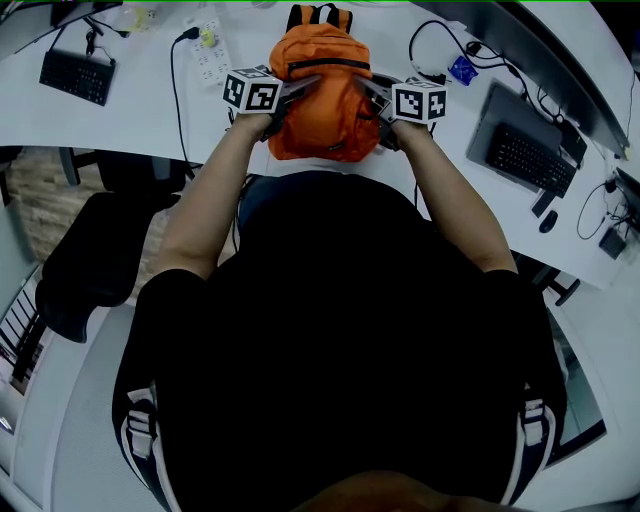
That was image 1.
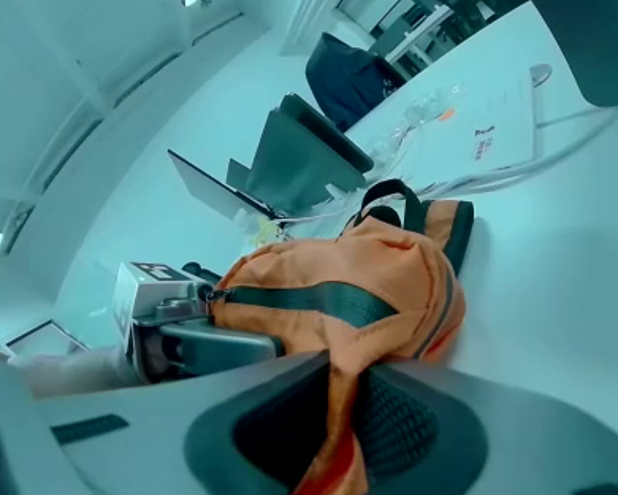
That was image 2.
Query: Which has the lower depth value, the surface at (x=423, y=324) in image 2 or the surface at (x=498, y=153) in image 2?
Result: The surface at (x=423, y=324) in image 2
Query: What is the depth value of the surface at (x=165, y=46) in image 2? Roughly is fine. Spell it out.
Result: Two hundred fifty-nine centimetres
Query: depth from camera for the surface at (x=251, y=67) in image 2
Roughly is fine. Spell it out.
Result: Three hundred three centimetres
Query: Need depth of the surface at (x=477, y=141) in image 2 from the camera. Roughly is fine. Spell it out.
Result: Twenty-three centimetres
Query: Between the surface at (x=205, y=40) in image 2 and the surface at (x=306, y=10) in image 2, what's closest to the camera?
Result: The surface at (x=306, y=10) in image 2
